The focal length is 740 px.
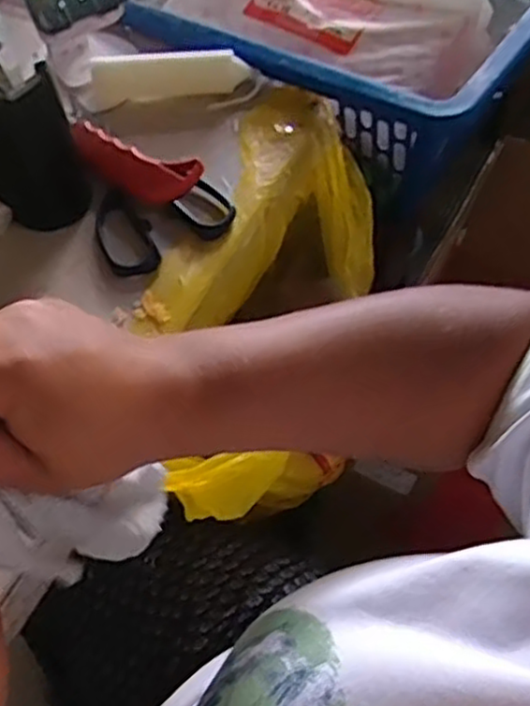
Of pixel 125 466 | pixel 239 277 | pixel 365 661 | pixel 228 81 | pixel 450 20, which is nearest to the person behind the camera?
pixel 365 661

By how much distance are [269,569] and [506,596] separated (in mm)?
316

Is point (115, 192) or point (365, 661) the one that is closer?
point (365, 661)

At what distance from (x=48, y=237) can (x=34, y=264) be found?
0.025 m

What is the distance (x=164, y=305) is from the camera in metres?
0.499

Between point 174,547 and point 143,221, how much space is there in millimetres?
247

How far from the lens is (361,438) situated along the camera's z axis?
35.3 centimetres

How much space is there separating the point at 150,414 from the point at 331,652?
11.5 centimetres

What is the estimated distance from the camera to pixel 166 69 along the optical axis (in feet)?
1.982

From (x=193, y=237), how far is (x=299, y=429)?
239 millimetres

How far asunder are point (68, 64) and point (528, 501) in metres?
0.508

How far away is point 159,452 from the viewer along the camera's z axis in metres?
0.298

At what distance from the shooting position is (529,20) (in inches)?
24.09

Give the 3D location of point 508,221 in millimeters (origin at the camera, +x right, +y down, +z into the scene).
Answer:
(328, -169, 1048)

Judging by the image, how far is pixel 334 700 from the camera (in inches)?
9.40

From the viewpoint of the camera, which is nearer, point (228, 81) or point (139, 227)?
point (139, 227)

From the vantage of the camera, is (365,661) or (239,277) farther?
(239,277)

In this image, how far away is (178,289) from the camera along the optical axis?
1.666 ft

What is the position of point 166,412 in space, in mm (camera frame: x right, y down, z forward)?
(-40, 26, 296)

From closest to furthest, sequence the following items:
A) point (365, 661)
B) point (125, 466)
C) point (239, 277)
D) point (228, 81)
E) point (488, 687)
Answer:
point (488, 687), point (365, 661), point (125, 466), point (239, 277), point (228, 81)

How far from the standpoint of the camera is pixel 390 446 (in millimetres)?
359

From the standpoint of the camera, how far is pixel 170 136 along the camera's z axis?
1.963 feet

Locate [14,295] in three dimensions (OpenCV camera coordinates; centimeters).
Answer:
(-17.1, -3.6, 50.8)
